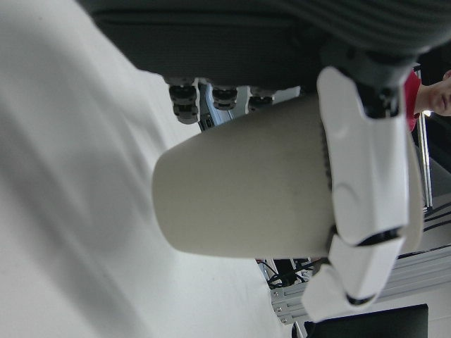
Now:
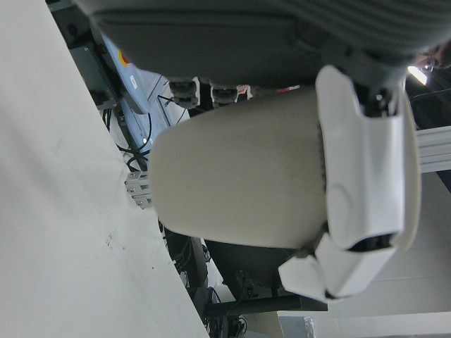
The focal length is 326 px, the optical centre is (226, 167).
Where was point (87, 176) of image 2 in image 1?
[261, 313]
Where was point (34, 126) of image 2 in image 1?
[238, 284]
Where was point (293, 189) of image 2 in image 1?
moved
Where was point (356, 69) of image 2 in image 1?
on the gripper
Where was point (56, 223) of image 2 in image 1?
out of view
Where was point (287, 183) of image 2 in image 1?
moved
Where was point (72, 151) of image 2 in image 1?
[252, 293]
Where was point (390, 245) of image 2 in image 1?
on the gripper
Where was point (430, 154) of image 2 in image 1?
out of view
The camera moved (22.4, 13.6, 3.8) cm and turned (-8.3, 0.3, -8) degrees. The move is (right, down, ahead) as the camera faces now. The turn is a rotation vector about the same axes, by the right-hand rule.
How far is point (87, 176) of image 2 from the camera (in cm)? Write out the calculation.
Match in image 1: (261, 313)
Lens distortion: small
Corrected for the turn = (261, 313) rotated by (8.3, -0.3, 8) degrees = (241, 263)
Disparity in x = 241 − 87 = 154 px
Pixels from centre = 241 − 226 = 15 px
Depth = (focal length × move right − pixels from centre × move ahead) ÷ disparity = (326 × 22.4 − 15 × 3.8) ÷ 154 = (7302.4 − 57) ÷ 154 = 7245.4 ÷ 154 = 47.0 cm
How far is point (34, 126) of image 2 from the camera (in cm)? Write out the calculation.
Match in image 1: (238, 284)
Lens distortion: small
Corrected for the turn = (238, 284) rotated by (8.3, -0.3, 8) degrees = (223, 234)
Disparity in x = 223 − 34 = 189 px
Pixels from centre = 223 − 226 = -3 px
Depth = (focal length × move right − pixels from centre × move ahead) ÷ disparity = (326 × 22.4 − (-3) × 3.8) ÷ 189 = (7302.4 − (-11.4)) ÷ 189 = 7313.8 ÷ 189 = 38.7 cm
